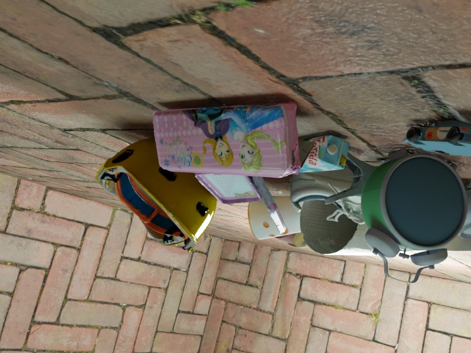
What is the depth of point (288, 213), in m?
0.985
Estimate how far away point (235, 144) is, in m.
0.627
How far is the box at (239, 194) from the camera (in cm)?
81.3
